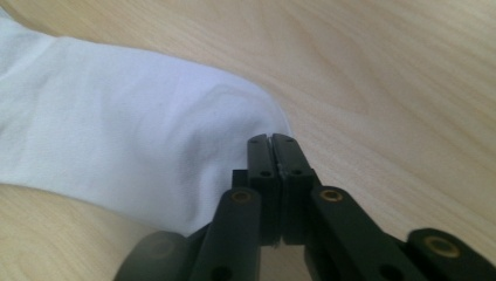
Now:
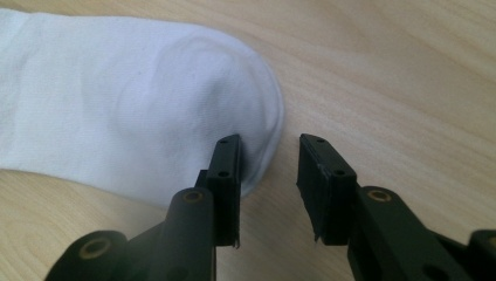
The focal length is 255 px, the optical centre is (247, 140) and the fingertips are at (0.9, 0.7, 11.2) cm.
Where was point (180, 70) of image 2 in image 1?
[200, 108]
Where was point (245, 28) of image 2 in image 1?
[262, 78]
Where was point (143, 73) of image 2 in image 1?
[163, 105]
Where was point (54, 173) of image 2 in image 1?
[64, 192]
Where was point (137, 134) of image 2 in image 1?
[153, 160]
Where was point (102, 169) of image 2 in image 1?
[114, 191]
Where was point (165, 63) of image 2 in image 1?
[186, 99]
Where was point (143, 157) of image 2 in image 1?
[157, 182]
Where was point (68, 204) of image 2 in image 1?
[70, 224]
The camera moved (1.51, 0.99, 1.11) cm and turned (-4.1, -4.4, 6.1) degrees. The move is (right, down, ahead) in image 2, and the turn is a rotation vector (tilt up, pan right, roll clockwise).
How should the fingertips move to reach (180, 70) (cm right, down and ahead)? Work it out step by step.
In image 1: (200, 108)
Lens distortion: small
Corrected for the turn = (200, 108) rotated by (4.1, 4.4, -6.1) degrees = (215, 94)
Disparity in x = 215 - 180 = 35 px
Pixels from centre = 215 - 247 = -32 px
Depth = (focal length * move right - pixels from centre * move ahead) / disparity = (255 * 1.51 - (-32) * 1.11) / 35 = (385.05 - (-35.52)) / 35 = 420.57 / 35 = 12.0 cm
Right of the camera = (x - centre x) * depth / focal length = (180 - 247) * 12.0 / 255 = -3.2 cm
Down from the camera = (y - centre y) * depth / focal length = (70 - 140) * 12.0 / 255 = -3.3 cm
From the fingertips = (right, down, depth) - fingertips = (-3.2, -3.3, 12.0) - (0.9, 0.7, 11.2) = (-4.1, -4.0, 0.8) cm
Between the fingers? no
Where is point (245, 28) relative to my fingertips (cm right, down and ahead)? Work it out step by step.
In image 1: (262, 78)
Lens distortion: small
Corrected for the turn = (262, 78) rotated by (4.1, 4.4, -6.1) degrees = (274, 55)
Disparity in x = 274 - 245 = 29 px
Pixels from centre = 274 - 247 = 27 px
Depth = (focal length * move right - pixels from centre * move ahead) / disparity = (255 * 1.51 - 27 * 1.11) / 29 = (385.05 - 29.97) / 29 = 355.08 / 29 = 12.2 cm
Right of the camera = (x - centre x) * depth / focal length = (245 - 247) * 12.2 / 255 = -0.1 cm
Down from the camera = (y - centre y) * depth / focal length = (28 - 140) * 12.2 / 255 = -5.4 cm
From the fingertips = (right, down, depth) - fingertips = (-0.1, -5.4, 12.2) - (0.9, 0.7, 11.2) = (-1.0, -6.1, 1.0) cm
Between the fingers? no
